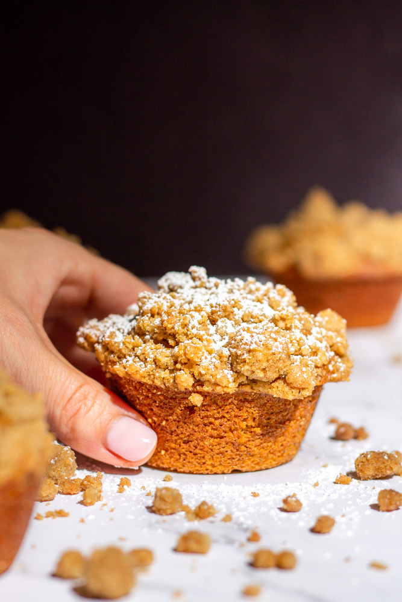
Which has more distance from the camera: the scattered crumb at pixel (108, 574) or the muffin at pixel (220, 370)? That would be the muffin.
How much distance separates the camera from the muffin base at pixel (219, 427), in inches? Close to 10.7 in.
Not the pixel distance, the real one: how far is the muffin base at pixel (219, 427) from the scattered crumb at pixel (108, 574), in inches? Roughly 2.9 in in a straight line.
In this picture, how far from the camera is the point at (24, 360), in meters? The depth is 0.261 m.
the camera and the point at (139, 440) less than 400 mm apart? Yes.
